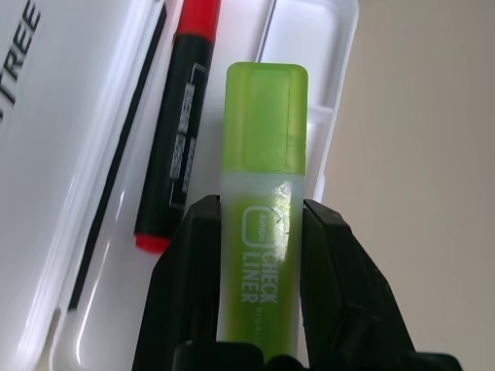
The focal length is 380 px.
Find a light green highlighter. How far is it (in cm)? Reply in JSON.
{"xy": [263, 206], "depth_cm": 10.8}
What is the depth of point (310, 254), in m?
0.104
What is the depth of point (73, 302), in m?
0.153
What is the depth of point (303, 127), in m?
0.112
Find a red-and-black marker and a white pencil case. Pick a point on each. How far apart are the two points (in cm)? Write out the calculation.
Red-and-black marker: pixel (177, 118), depth ≈ 15.8 cm
White pencil case: pixel (8, 206), depth ≈ 12.4 cm
Offset across the image ≈ 6.2 cm
Depth offset = 15.8 - 12.4 = 3.4 cm
Straight-line distance = √(offset across the image² + depth offset²) = √(6.2² + 3.4²) = 7.1 cm
